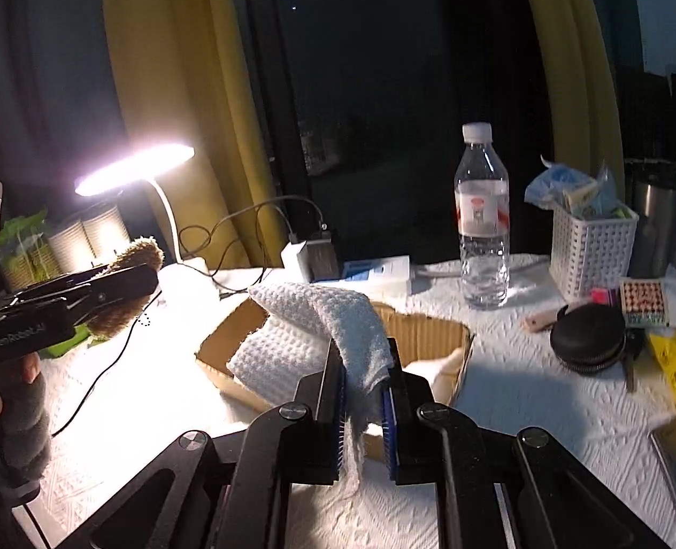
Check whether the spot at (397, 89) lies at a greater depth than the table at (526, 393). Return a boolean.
True
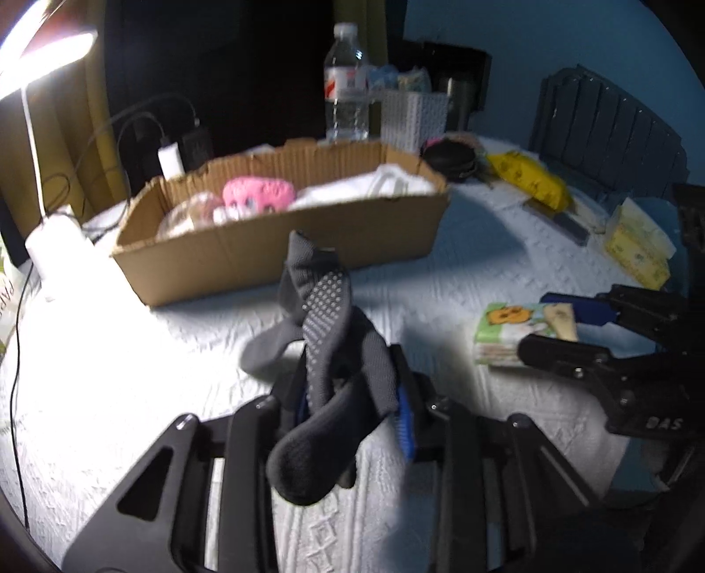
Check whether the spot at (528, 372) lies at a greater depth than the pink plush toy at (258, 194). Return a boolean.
False
